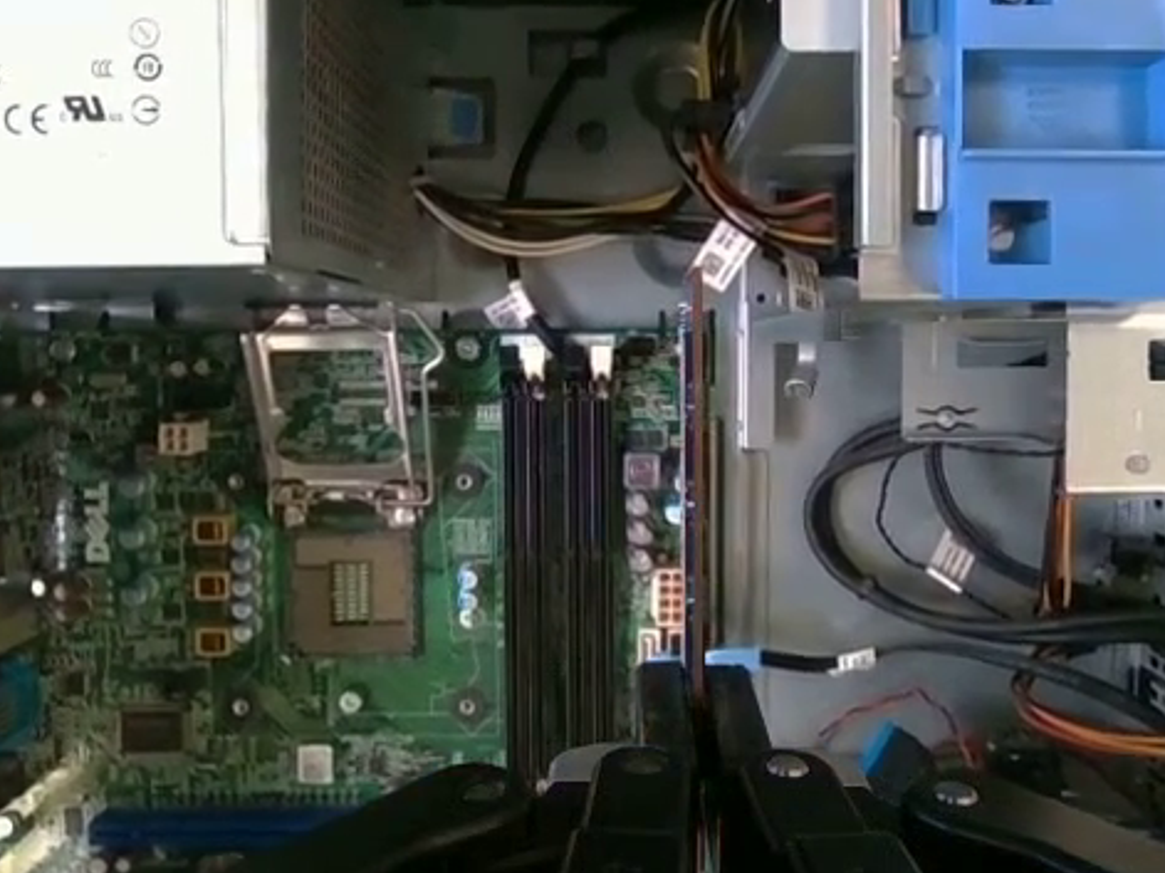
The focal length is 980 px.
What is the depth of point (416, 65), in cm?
30.1
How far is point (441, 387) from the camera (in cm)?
31.6
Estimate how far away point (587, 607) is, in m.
0.32
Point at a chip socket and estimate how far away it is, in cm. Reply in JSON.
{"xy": [354, 592], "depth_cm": 31.9}
